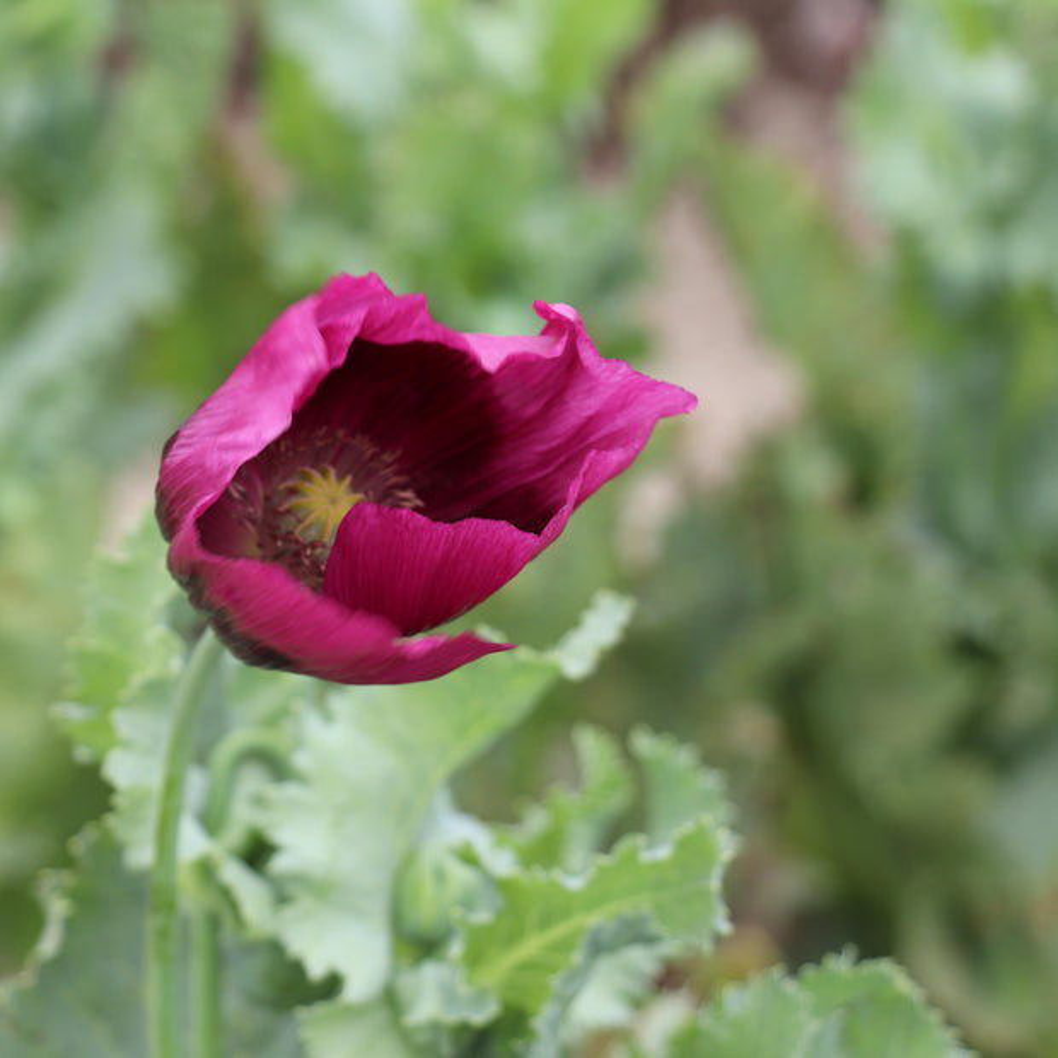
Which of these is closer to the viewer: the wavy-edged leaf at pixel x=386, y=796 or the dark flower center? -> the dark flower center
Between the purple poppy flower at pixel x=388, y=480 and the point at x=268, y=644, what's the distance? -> approximately 4 centimetres
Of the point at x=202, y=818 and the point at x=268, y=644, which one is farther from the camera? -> the point at x=202, y=818
